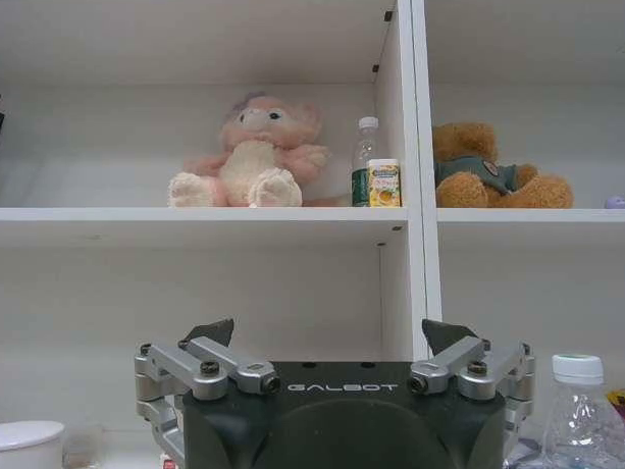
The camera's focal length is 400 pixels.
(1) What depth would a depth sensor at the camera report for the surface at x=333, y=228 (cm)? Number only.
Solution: 57.3
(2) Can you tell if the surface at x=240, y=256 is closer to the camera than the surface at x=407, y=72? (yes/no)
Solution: no
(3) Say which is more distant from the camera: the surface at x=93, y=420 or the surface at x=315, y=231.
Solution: surface at x=93, y=420
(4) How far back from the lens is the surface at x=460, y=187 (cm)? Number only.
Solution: 54.2
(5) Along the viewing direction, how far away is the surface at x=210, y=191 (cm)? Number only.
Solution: 57.7
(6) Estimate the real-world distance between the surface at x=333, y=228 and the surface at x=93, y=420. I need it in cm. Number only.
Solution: 55.8
